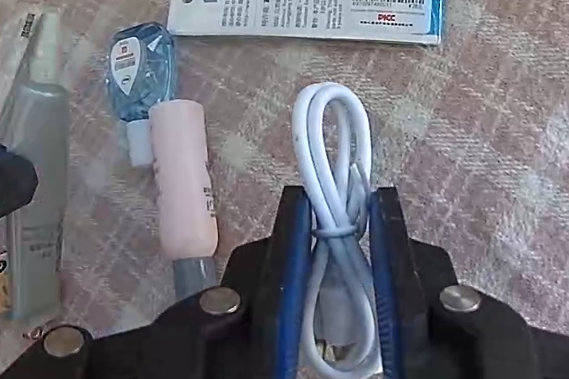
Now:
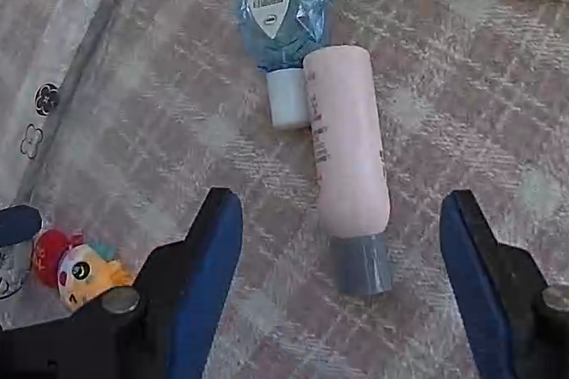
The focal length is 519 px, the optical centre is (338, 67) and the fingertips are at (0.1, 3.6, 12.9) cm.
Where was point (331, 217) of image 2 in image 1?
[167, 243]
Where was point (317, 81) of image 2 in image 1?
[154, 131]
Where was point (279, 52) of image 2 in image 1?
[135, 106]
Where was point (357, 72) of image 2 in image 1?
[185, 122]
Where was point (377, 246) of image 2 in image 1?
[205, 267]
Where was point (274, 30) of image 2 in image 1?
[128, 88]
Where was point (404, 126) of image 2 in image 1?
[234, 166]
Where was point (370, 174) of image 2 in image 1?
[195, 207]
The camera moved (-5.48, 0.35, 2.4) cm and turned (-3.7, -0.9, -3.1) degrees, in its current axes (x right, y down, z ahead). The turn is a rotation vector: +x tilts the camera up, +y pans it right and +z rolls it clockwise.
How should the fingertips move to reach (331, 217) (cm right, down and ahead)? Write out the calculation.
Match in image 1: (167, 243)
Lens distortion: too large to triangulate
Estimated depth: about 13.7 cm
Right of the camera = (x - centre x) * depth / focal length = (331 - 338) * 13.7 / 519 = -0.2 cm
Down from the camera = (y - centre y) * depth / focal length = (217 - 67) * 13.7 / 519 = 4.0 cm
Offset = (right, down, depth) - fingertips = (-0.2, 4.0, 13.7) - (0.1, 3.6, 12.9) = (-0.3, 0.4, 0.8) cm
Between the fingers? maybe
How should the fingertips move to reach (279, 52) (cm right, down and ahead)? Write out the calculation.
Match in image 1: (135, 106)
Lens distortion: too large to triangulate
Estimated depth: about 15.7 cm
Right of the camera = (x - centre x) * depth / focal length = (279 - 338) * 15.7 / 519 = -1.8 cm
Down from the camera = (y - centre y) * depth / focal length = (52 - 67) * 15.7 / 519 = -0.5 cm
Offset = (right, down, depth) - fingertips = (-1.8, -0.5, 15.7) - (0.1, 3.6, 12.9) = (-1.9, -4.1, 2.8) cm
Between the fingers? no
